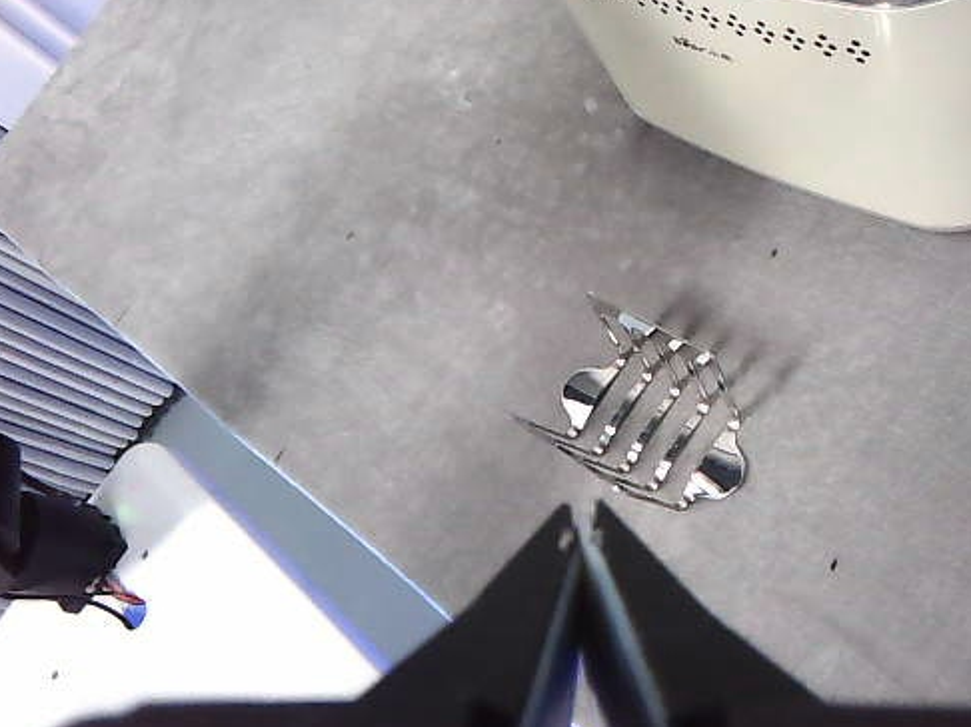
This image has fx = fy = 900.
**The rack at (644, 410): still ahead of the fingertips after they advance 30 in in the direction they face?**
No.

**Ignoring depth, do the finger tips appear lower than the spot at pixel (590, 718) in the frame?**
No.

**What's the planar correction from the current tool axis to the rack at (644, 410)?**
The in-plane displacement from the gripper axis to the rack at (644, 410) amounts to 1.2 in right and 5.0 in down.

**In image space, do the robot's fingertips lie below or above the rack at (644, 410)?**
In the picture, the robot's fingertips are below the rack at (644, 410).

